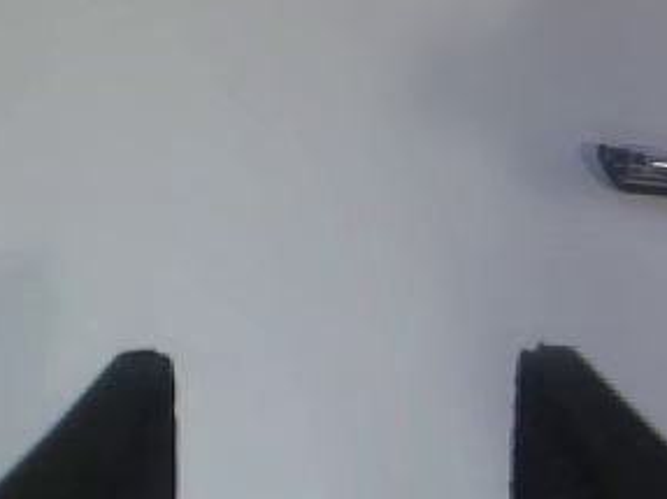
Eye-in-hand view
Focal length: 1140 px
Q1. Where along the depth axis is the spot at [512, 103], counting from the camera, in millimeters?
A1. Estimated at 332 millimeters.

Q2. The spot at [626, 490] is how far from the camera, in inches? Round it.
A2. 4 inches.

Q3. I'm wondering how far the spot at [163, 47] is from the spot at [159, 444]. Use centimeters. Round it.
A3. About 25 centimeters, straight-line.

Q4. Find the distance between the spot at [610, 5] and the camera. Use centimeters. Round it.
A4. I'd say 34 centimeters.

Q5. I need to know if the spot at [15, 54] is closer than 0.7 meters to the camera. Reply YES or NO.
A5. YES

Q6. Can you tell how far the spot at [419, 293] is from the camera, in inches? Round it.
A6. Close to 13 inches.

